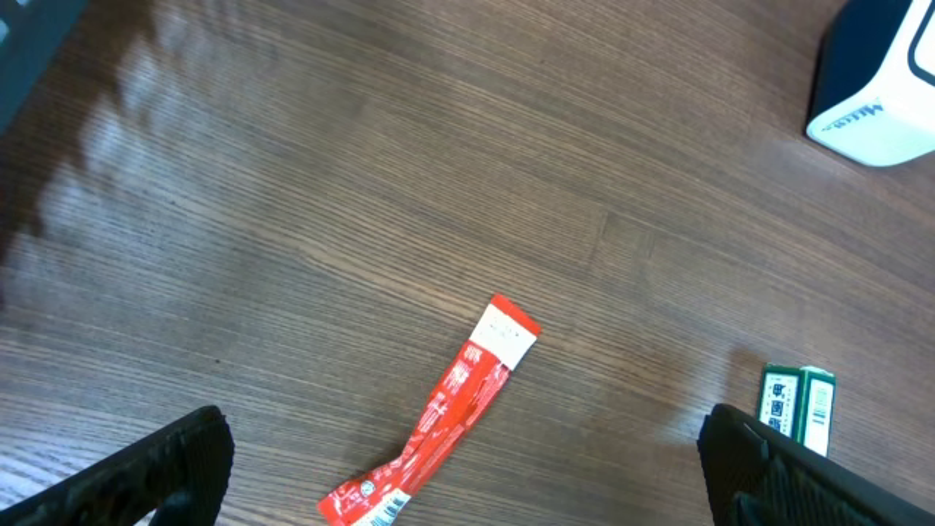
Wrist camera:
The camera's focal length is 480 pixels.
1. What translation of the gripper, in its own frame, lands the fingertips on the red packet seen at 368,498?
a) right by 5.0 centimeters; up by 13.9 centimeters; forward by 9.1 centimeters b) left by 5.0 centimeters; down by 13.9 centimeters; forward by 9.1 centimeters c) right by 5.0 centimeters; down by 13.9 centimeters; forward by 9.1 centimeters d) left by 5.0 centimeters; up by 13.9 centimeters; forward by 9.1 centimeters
b
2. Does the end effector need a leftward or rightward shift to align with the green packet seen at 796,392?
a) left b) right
b
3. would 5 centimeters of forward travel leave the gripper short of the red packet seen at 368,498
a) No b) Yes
b
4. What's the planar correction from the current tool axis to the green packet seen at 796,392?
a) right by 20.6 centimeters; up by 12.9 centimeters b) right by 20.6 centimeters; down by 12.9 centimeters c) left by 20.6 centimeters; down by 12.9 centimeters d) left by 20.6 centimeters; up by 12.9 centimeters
b
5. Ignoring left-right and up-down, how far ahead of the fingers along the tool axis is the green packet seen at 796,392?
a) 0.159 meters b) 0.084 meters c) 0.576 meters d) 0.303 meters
a
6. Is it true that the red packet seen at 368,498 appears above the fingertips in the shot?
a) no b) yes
a
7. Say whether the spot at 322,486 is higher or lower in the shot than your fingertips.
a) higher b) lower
b
